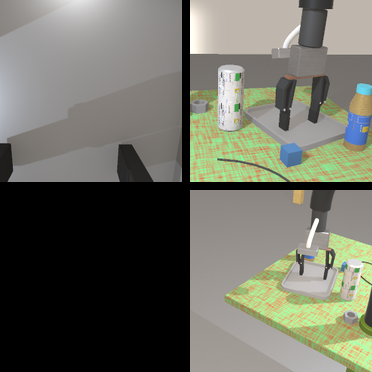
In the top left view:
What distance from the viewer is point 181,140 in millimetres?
146

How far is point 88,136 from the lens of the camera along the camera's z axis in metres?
0.147

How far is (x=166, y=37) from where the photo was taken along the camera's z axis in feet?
0.433

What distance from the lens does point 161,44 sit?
5.23 inches

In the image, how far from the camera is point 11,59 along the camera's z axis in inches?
5.23

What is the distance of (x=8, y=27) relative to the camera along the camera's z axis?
0.128m
